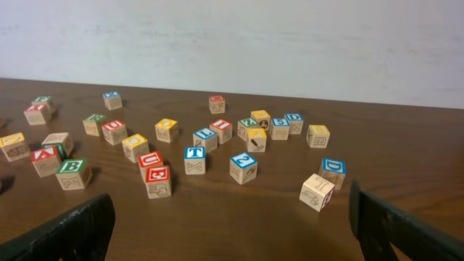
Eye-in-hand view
(1) As seen in the frame, should the green-bordered cube at [75, 171] be carried up or down to reach the red-faced cube at [221, 126]?
Solution: up
(2) Quick check: is the block at [317, 187] within 11 cm of the fingertips on the gripper, as the crow flies?
Solution: nope
(3) Along the horizontal axis of the image, is the red-faced cube at [221, 126] left or right of the block at [317, 187]?
Solution: left
(4) Right or left — which way should the gripper go to line up with the green-bordered cube at [75, 171]?
Solution: left
(5) Is 76 cm of forward travel too little to carry the fingertips to the point where they line up with the red-faced cube at [221, 126]?
Solution: nope
